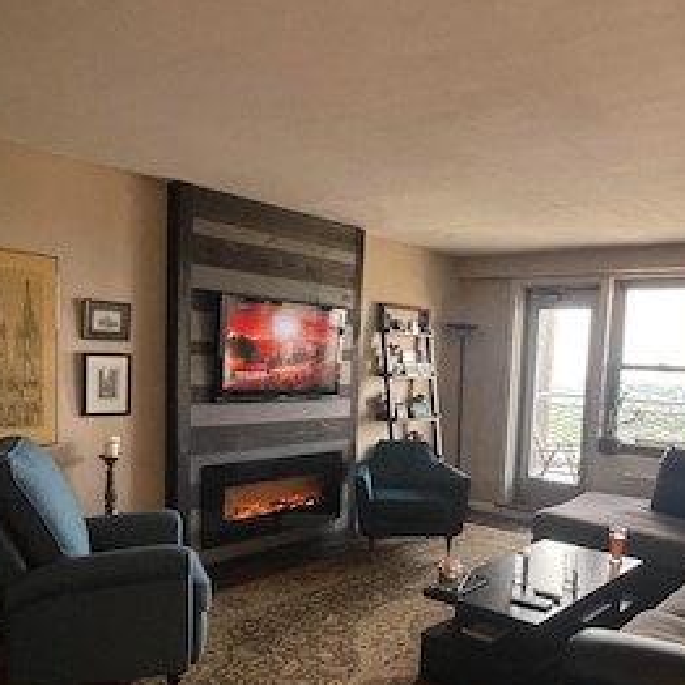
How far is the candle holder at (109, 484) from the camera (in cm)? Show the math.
Opposite edges: (108, 455), (112, 515)
Physical size ≈ 33.4 cm
Size in pixels = √((112 - 108)² + (515 - 455)²) = 60 px
Focal length ≈ 660 px
Distance from the camera = focal length × physical size / size in pixels = 660 × 33.4 / 60 = 367.4 cm
